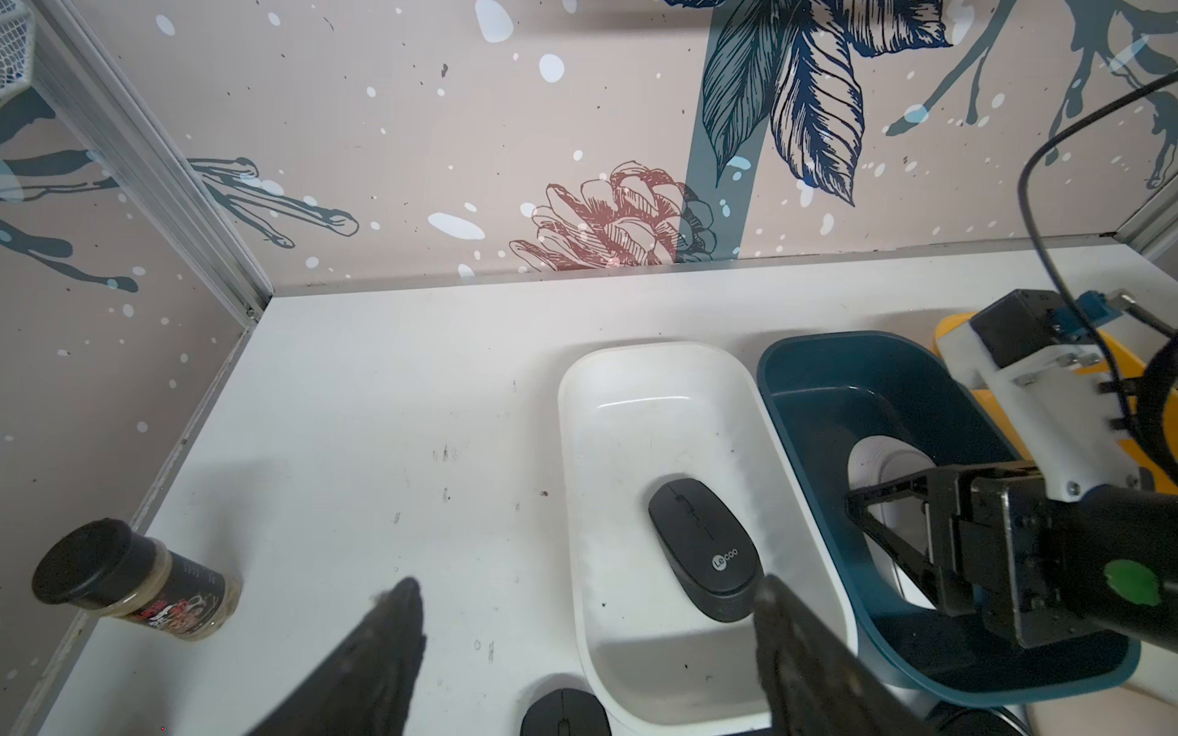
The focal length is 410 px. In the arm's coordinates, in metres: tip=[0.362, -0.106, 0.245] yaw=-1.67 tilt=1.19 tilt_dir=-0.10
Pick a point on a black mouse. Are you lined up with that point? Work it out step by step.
Black mouse: at (713, 558)
Spot straight below the gripper: (583, 691)
Error right in the picture ≈ 0.090 m
Error up in the picture ≈ 0.068 m
Picture right, in the arm's axes = (cos(yaw), sin(yaw)) = (cos(-1.67), sin(-1.67)) = (-0.099, -0.995)
Picture up, in the arm's axes = (-sin(yaw), cos(yaw)) = (0.995, -0.099)
Move = error right · picture right + error up · picture up = 0.090 · (-0.099, -0.995) + 0.068 · (0.995, -0.099) = (0.059, -0.096) m
Goal = tip + move = (0.362, -0.106) + (0.059, -0.096) = (0.421, -0.202) m
Length of the move = √(0.059² + (-0.096)²) = 0.113 m
Lined up (within 0.02 m)? 0.113 ≥ 0.02, so no
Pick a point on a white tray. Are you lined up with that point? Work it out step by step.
White tray: at (664, 415)
Spot straight below the gripper: (583, 691)
Error right in the picture ≈ 0.077 m
Error up in the picture ≈ 0.198 m
Picture right, in the arm's axes = (cos(yaw), sin(yaw)) = (cos(-1.67), sin(-1.67)) = (-0.099, -0.995)
Picture up, in the arm's axes = (-sin(yaw), cos(yaw)) = (0.995, -0.099)
Move = error right · picture right + error up · picture up = 0.077 · (-0.099, -0.995) + 0.198 · (0.995, -0.099) = (0.189, -0.096) m
Goal = tip + move = (0.362, -0.106) + (0.189, -0.096) = (0.551, -0.202) m
Length of the move = √(0.189² + (-0.096)²) = 0.212 m
Lined up (within 0.02 m)? 0.212 ≥ 0.02, so no
